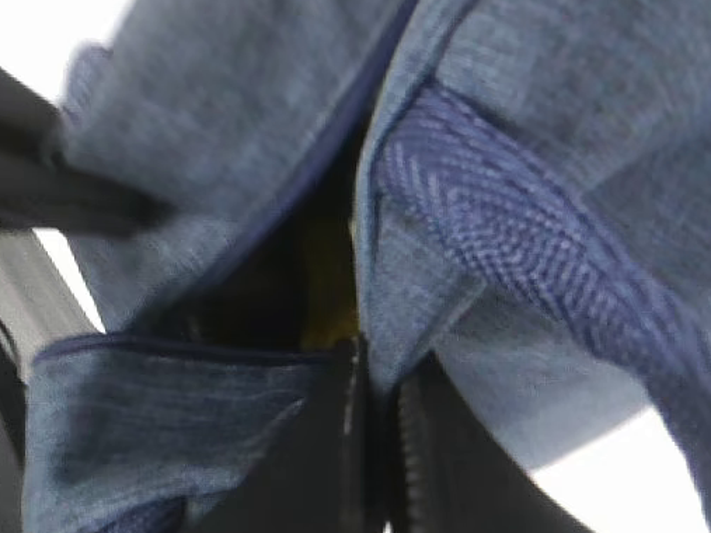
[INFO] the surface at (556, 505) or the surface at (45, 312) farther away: surface at (45, 312)
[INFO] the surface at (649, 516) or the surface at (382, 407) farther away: surface at (649, 516)
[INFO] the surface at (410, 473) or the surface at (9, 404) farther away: surface at (9, 404)
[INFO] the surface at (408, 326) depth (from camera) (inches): 4
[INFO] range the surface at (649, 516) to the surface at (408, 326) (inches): 9
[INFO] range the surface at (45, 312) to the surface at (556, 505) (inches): 19
